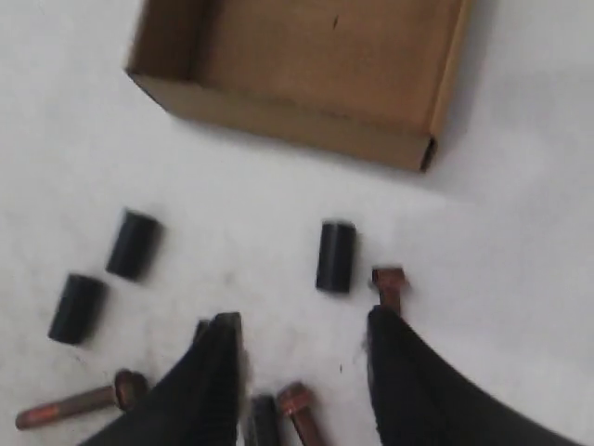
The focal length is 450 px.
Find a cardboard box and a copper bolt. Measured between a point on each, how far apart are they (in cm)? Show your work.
Cardboard box: pixel (345, 76), depth ~ 23.3 cm
Copper bolt: pixel (128, 387), depth ~ 21.4 cm
Gap across the image ~ 18.3 cm
Depth gap = 23.3 - 21.4 = 1.9 cm
Distance = sqrt(gap across the image**2 + depth gap**2) = sqrt(18.3**2 + 1.9**2) = 18.4 cm
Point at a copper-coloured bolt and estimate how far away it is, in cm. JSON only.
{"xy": [388, 279], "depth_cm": 20.9}
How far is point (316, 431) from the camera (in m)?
0.208
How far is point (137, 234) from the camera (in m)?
0.224
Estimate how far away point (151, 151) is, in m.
0.236
